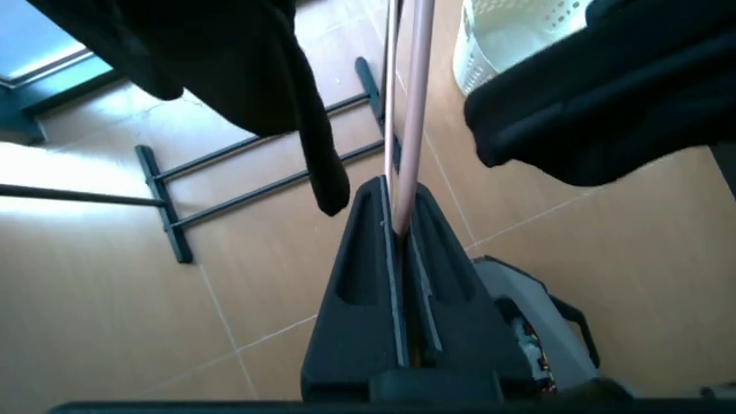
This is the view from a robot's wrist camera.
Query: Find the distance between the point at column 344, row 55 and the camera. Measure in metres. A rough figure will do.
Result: 1.24 metres
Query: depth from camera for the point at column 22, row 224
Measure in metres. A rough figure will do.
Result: 1.25 metres
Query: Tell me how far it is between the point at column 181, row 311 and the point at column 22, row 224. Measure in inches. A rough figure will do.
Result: 25 inches
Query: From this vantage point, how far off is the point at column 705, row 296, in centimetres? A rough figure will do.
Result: 114 centimetres
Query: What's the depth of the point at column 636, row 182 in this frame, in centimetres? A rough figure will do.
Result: 118 centimetres
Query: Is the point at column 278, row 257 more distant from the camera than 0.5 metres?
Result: Yes
